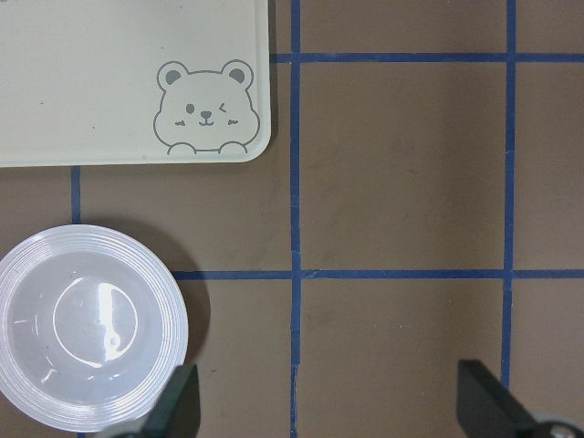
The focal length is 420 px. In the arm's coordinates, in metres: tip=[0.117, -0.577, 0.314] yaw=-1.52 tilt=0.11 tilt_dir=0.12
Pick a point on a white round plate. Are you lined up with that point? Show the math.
White round plate: at (94, 324)
Going straight down, the gripper lands at: (308, 274)
Offset right in the image: about -0.242 m
Offset up in the image: about -0.051 m
Image right, in the arm's axes = (cos(yaw), sin(yaw)) = (cos(-1.52), sin(-1.52)) = (0.051, -0.999)
Image up, in the arm's axes = (-sin(yaw), cos(yaw)) = (0.999, 0.051)
Move = offset right * image right + offset up * image up = -0.242 * (0.051, -0.999) + (-0.051) * (0.999, 0.051) = (-0.063, 0.239) m
New position = tip + move = (0.117, -0.577) + (-0.063, 0.239) = (0.054, -0.338) m
Distance to move = sqrt((-0.063)^2 + 0.239^2) = 0.247 m
Lined up (within 0.02 m)? 0.247 >= 0.02, so no
